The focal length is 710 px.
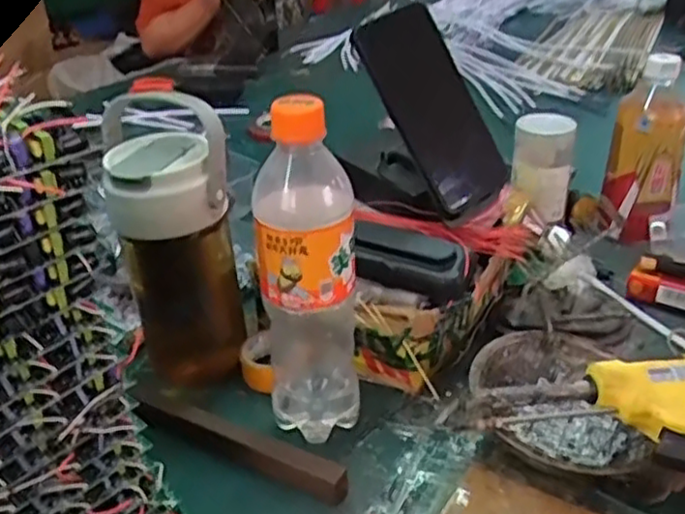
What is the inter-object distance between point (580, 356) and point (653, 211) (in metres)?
0.29

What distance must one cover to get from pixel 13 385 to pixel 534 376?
0.37 metres

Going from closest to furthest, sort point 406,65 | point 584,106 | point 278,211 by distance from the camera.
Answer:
point 278,211 < point 406,65 < point 584,106

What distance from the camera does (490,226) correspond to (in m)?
0.61

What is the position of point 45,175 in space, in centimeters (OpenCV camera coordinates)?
(-12.9, -3.6, 30.8)

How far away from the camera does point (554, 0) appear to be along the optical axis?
183.0cm

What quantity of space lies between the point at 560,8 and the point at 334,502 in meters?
1.64

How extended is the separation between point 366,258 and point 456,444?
0.15 m

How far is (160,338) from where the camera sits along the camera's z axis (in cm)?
55.3

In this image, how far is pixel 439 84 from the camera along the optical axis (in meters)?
0.58

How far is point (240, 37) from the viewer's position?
1.52 m

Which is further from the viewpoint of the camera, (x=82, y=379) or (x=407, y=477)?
(x=407, y=477)

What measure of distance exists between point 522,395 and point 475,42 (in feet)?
3.90

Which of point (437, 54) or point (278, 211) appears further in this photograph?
point (437, 54)

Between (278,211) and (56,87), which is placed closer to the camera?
(278,211)

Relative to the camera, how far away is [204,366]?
601mm

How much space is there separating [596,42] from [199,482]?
1.27m

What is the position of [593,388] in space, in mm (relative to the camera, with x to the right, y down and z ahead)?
(162, 85, 458)

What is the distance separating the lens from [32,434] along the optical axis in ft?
1.16

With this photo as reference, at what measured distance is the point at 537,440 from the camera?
0.49 metres

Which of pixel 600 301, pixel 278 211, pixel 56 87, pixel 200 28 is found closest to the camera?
pixel 278 211

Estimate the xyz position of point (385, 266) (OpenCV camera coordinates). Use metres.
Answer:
(0.033, 0.007, 0.542)

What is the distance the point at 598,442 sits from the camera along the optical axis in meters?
0.49
